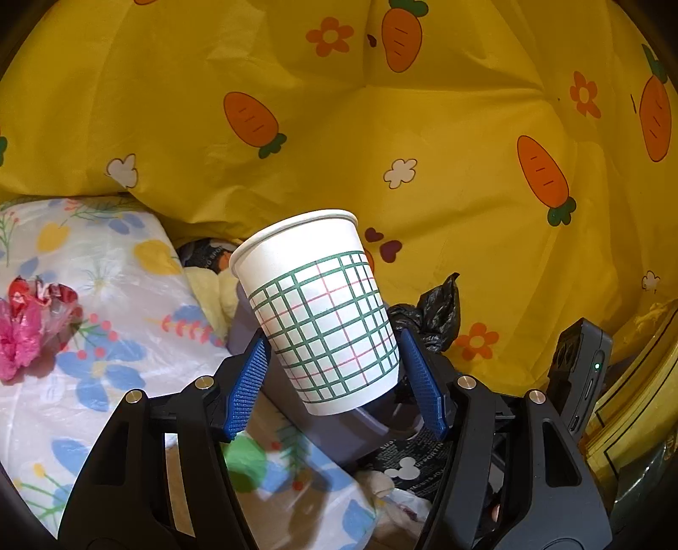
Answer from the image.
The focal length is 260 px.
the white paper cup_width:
50 millimetres
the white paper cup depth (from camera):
93 millimetres
